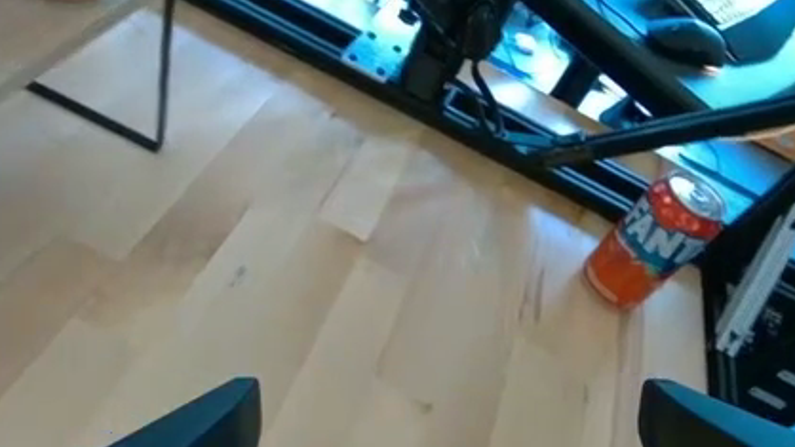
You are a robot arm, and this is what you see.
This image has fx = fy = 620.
Prompt: How big is the red can at (x=659, y=238) along its longest side? (in m)
Response: 0.124

Prompt: Quick check: width of the red can at (x=659, y=238)? (in m)
Response: 0.059

